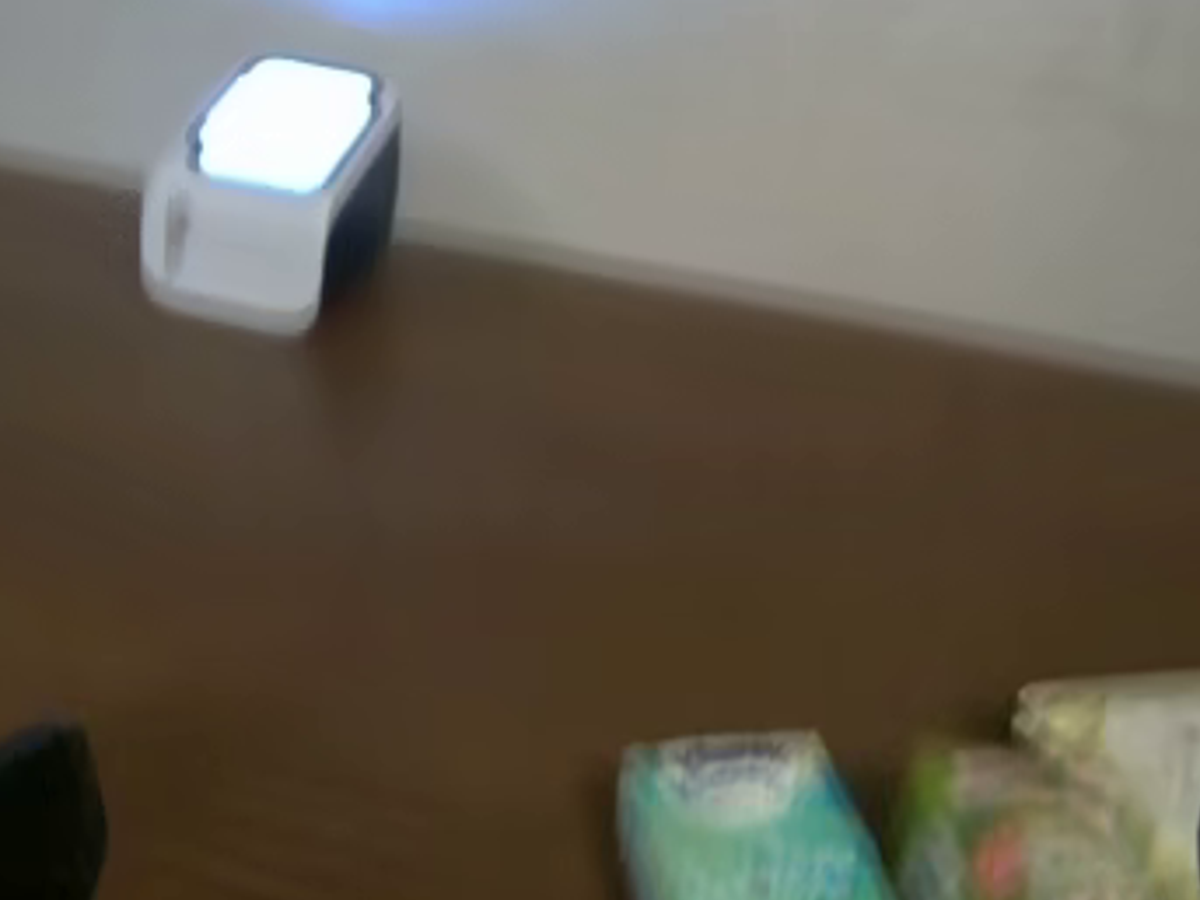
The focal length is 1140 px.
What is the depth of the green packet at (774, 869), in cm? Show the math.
True size ≈ 6.0 cm
Edge pixels: (630, 876), (878, 865)
Apparent size = √((878 - 630)² + (876 - 865)²) = 248 px
Depth = focal length × true size / apparent size = 1140 × 6.0 / 248 = 27.6 cm
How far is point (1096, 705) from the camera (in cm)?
32.2
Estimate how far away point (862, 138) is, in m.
0.593
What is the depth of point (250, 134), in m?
0.543
